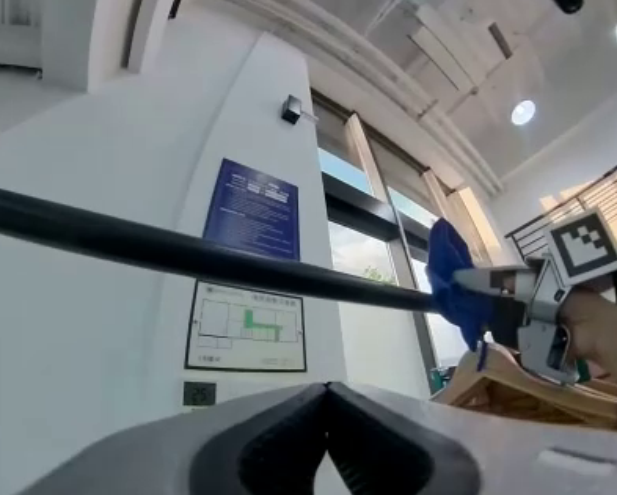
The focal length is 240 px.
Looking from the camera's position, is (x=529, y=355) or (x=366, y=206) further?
(x=366, y=206)

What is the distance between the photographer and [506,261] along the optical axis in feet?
10.064

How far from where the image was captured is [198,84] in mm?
983

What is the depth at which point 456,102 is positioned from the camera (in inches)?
141.26

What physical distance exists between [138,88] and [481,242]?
14.980ft

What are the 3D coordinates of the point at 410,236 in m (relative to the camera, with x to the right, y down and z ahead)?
(0.851, -0.102, 1.880)

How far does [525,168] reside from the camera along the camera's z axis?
12.996 ft

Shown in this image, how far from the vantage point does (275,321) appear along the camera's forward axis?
59.1 cm

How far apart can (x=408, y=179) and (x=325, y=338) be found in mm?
3340

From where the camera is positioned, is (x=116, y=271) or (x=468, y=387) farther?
(x=116, y=271)

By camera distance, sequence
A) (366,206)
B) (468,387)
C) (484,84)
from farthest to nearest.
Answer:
(484,84) > (366,206) > (468,387)

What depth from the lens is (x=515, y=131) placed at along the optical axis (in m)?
3.883

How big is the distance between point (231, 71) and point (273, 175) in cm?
87.6

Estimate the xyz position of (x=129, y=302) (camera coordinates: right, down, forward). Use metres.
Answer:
(-0.389, 0.110, 0.443)

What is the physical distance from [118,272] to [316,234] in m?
0.605

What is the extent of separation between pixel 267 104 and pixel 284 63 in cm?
93.6

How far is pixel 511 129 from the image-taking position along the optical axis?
391.0cm

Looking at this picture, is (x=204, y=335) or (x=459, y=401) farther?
(x=204, y=335)

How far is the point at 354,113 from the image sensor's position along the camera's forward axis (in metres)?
2.884

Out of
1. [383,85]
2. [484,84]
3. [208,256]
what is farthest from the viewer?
[484,84]

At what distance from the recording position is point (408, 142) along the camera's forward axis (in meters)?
3.412

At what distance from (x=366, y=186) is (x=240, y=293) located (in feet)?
6.186

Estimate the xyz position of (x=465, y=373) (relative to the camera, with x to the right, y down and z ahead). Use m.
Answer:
(0.237, 0.188, 0.284)
